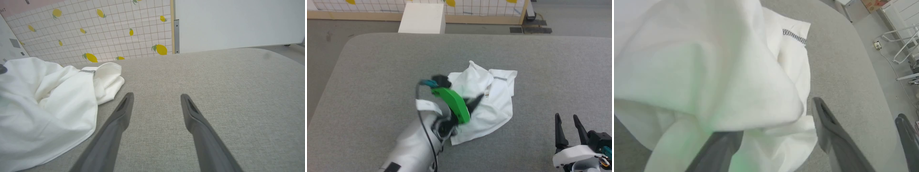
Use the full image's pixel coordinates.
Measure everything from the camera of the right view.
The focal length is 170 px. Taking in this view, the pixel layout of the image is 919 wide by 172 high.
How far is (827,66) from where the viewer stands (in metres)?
0.353

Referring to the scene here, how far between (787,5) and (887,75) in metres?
2.115

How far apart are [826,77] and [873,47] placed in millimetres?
2056

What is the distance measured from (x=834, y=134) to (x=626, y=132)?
0.454 ft

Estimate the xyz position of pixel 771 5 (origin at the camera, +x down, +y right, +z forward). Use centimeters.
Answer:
(-14.9, 0.9, 30.5)

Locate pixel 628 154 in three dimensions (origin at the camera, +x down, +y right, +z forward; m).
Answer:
(0.048, -0.096, 0.113)

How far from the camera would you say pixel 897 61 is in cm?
232.5

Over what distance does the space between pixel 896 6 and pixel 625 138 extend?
4.052 m

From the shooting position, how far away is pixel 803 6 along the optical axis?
38.9 centimetres

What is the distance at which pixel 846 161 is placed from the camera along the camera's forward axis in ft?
0.209

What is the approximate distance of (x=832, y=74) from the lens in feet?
1.157

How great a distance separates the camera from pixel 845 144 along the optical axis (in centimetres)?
7.1

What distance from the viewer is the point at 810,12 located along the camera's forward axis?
1.301 ft

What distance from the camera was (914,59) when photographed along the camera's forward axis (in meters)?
2.829

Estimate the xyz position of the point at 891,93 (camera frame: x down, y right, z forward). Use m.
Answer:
(0.083, 1.459, 1.796)

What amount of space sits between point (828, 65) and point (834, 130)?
0.303 meters

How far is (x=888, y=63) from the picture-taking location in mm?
2092
